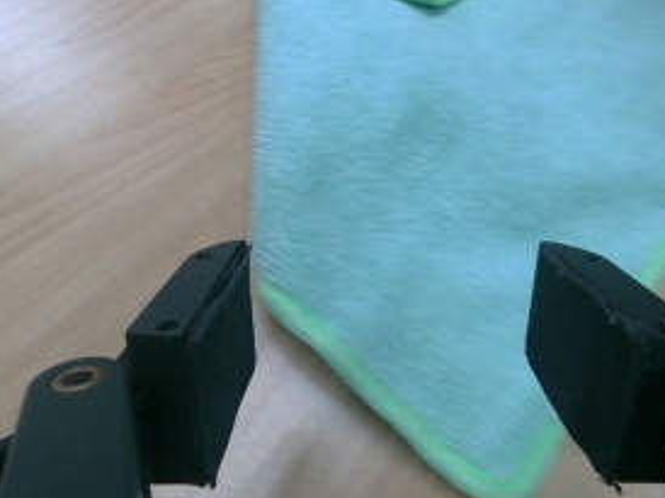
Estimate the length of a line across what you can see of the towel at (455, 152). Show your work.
True span ≈ 18.4 cm
Edge pixels: (260, 34), (661, 276)
Span in pixels = √((661 − 260)² + (276 − 34)²) = 468 px
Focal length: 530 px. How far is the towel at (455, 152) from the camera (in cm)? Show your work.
Depth = focal length × true span / span in pixels = 530 × 18.4 / 468 = 20.8 cm
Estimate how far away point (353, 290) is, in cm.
16.9
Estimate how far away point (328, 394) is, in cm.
15.3
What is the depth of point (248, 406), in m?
0.151
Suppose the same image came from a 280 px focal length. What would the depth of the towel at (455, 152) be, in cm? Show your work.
Depth = focal length × true span / span in pixels = 280 × 18.4 / 468 = 11.0 cm
